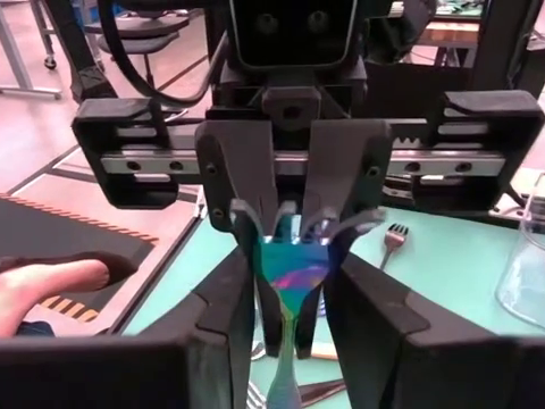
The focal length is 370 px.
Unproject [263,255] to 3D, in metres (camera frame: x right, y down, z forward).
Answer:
(-0.002, 0.013, 0.093)

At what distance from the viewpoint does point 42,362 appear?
34 mm

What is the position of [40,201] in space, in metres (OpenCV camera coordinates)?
(-1.275, -0.016, 1.938)

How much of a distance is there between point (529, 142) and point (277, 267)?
117 millimetres

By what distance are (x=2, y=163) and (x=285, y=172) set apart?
2.733 metres

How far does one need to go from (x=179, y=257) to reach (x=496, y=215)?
17.82 inches

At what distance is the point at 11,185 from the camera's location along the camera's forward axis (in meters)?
2.043

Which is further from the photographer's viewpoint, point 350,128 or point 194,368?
point 350,128

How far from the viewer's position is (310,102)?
15.2cm

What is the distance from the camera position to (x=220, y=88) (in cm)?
15.9

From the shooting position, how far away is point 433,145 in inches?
6.44

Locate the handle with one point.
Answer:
[282, 352]

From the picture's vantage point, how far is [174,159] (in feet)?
0.536

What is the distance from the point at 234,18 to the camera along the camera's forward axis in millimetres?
144

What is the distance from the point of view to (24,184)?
2068 mm

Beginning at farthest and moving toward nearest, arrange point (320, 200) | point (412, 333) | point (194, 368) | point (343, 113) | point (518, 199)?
point (518, 199)
point (343, 113)
point (320, 200)
point (412, 333)
point (194, 368)

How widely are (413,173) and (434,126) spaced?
2.1 centimetres

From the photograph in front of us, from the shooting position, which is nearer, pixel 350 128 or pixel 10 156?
pixel 350 128
